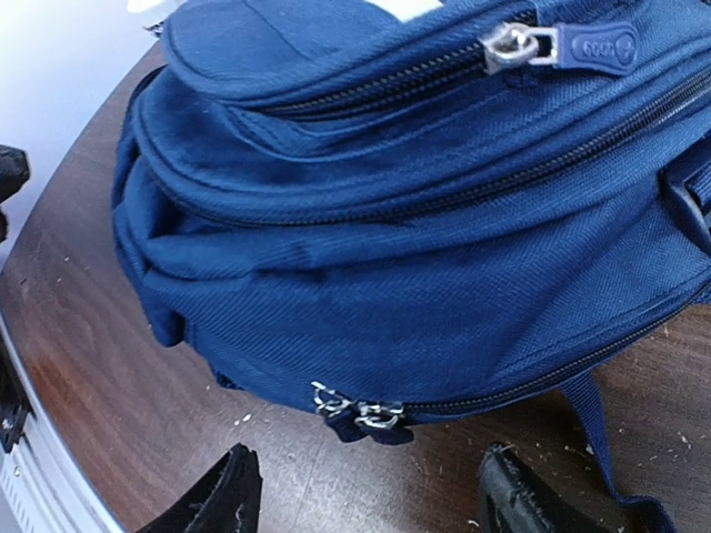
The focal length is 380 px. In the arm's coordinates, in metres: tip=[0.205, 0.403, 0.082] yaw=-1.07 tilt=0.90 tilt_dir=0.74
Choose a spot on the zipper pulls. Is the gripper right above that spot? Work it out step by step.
Zipper pulls: pixel (361, 413)
Where the gripper would land: (414, 451)
Error right in the image ≈ -0.002 m
Error up in the image ≈ 0.016 m
Image right, in the arm's axes = (cos(yaw), sin(yaw)) = (cos(-1.07), sin(-1.07)) = (0.480, -0.877)
Image up, in the arm's axes = (-sin(yaw), cos(yaw)) = (0.877, 0.480)
Move = error right * image right + error up * image up = -0.002 * (0.480, -0.877) + 0.016 * (0.877, 0.480) = (0.013, 0.009) m
New position = tip + move = (0.205, 0.403) + (0.013, 0.009) = (0.218, 0.412) m
Distance to move = sqrt(0.013^2 + 0.009^2) = 0.016 m
Lined up (within 0.02 m)? 0.016 < 0.02, so yes
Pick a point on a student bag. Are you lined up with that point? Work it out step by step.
Student bag: pixel (389, 278)
Where the gripper would land: (414, 451)
Error right in the image ≈ 0.015 m (measured parallel to the ground, though from here the point appears left of the landing spot)
Error up in the image ≈ 0.042 m
Image right, in the arm's axes = (cos(yaw), sin(yaw)) = (cos(-1.07), sin(-1.07)) = (0.480, -0.877)
Image up, in the arm's axes = (-sin(yaw), cos(yaw)) = (0.877, 0.480)
Move = error right * image right + error up * image up = 0.015 * (0.480, -0.877) + 0.042 * (0.877, 0.480) = (0.044, 0.007) m
New position = tip + move = (0.205, 0.403) + (0.044, 0.007) = (0.249, 0.410) m
Distance to move = sqrt(0.044^2 + 0.007^2) = 0.045 m
Lined up (within 0.02 m)? 0.045 >= 0.02, so no
